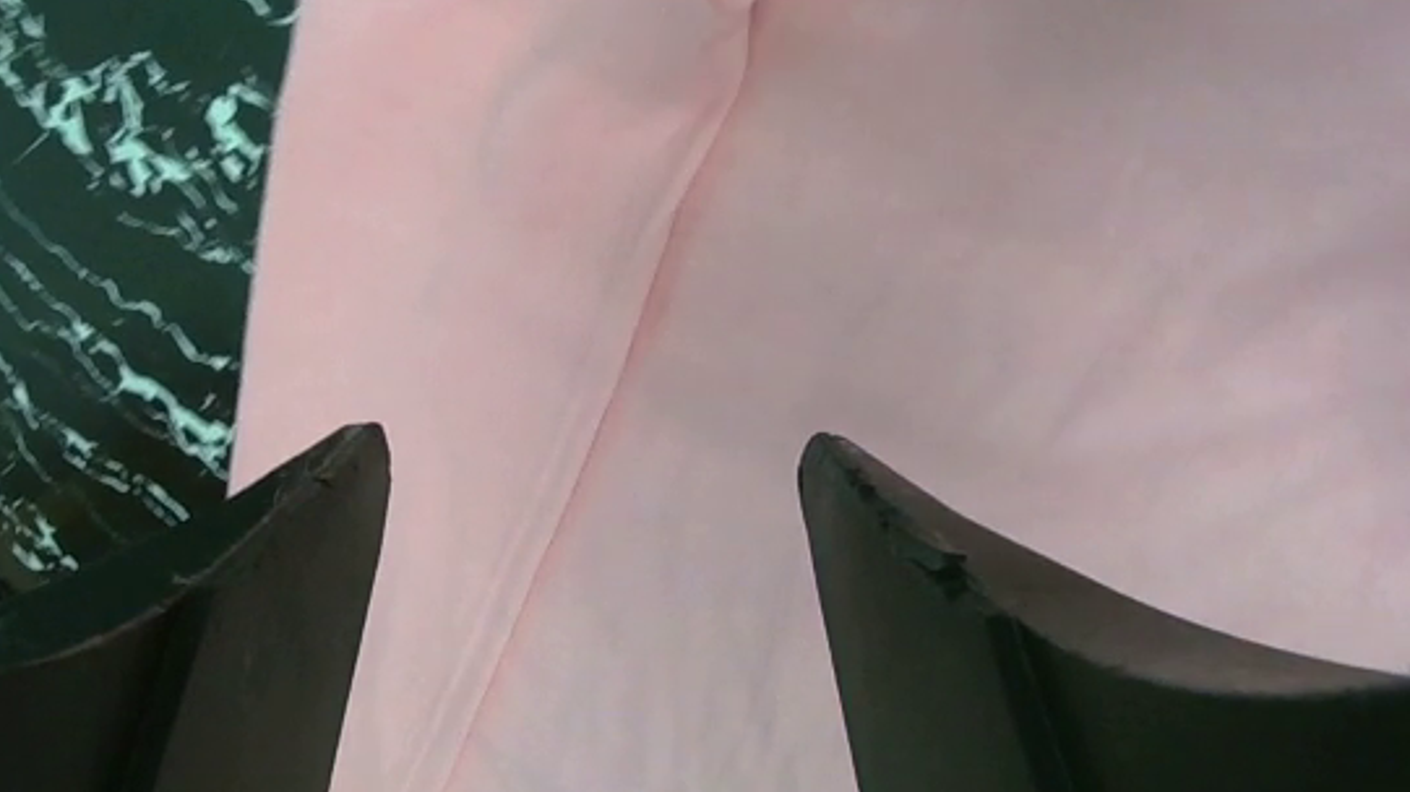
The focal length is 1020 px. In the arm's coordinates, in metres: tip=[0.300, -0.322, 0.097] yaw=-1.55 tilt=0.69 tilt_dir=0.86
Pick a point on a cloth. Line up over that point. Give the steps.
Cloth: pixel (1020, 212)
Where the gripper would land: (803, 282)
Gap right in the image ≈ 0.040 m
Gap up in the image ≈ 0.023 m
Image right, in the arm's axes = (cos(yaw), sin(yaw)) = (cos(-1.55), sin(-1.55)) = (0.021, -1.000)
Image up, in the arm's axes = (-sin(yaw), cos(yaw)) = (1.000, 0.021)
Move = gap right × image right + gap up × image up = 0.040 × (0.021, -1.000) + 0.023 × (1.000, 0.021) = (0.024, -0.040) m
Target = tip + move = (0.300, -0.322) + (0.024, -0.040) = (0.324, -0.362) m
Distance to move = √(0.024² + (-0.040)²) = 0.047 m
Lined up to begin with (within 0.02 m)? 0.047 ≥ 0.02, so no
